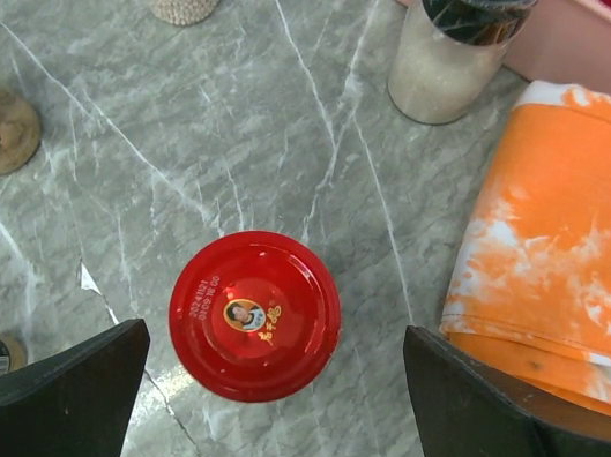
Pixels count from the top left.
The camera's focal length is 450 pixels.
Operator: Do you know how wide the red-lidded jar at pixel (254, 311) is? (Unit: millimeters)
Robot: roughly 65 mm
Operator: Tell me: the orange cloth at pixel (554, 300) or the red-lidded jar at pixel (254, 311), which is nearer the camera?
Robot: the red-lidded jar
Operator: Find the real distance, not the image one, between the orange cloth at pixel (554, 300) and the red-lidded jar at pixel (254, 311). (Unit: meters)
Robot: roughly 0.195 m
